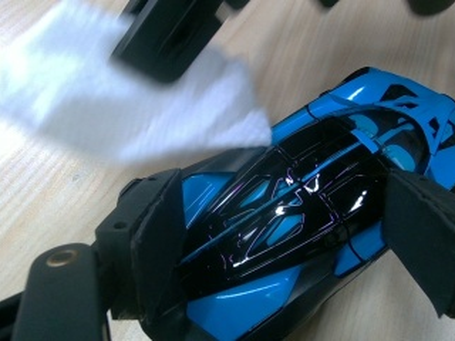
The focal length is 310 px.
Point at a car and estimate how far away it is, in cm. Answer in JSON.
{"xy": [285, 199], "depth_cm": 10.0}
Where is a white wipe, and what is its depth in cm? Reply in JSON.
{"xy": [59, 88], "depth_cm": 9.9}
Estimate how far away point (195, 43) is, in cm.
10.8
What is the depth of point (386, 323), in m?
0.109
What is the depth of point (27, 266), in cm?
12.3
